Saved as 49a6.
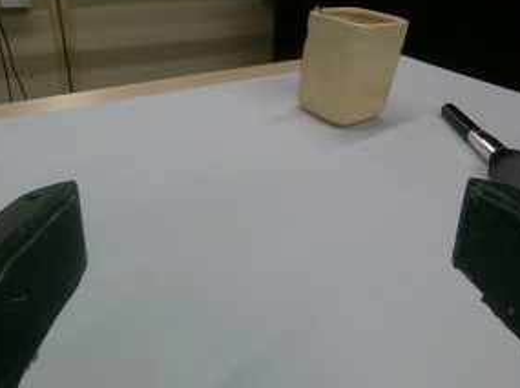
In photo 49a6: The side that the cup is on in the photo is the right.
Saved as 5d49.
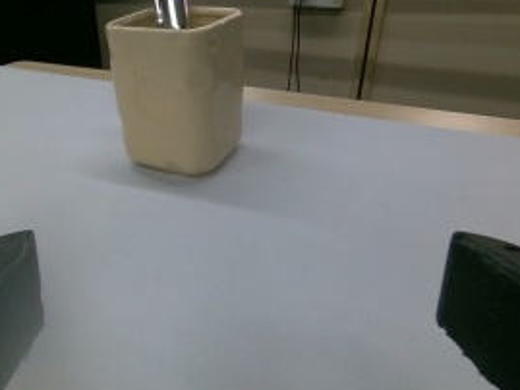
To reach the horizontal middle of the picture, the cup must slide right.
